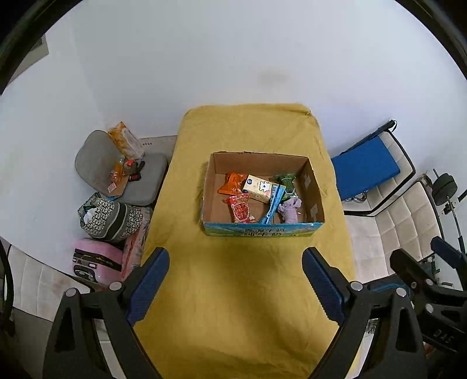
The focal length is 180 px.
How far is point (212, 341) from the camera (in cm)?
35.5
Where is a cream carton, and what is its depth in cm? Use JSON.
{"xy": [260, 188], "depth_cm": 57.3}
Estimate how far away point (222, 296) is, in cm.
43.2
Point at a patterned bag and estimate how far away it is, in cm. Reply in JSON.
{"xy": [114, 217], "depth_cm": 78.2}
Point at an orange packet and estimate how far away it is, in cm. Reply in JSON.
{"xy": [232, 187], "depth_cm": 58.2}
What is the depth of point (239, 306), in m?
0.416
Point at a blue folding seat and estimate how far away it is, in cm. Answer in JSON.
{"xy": [365, 169], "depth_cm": 85.3}
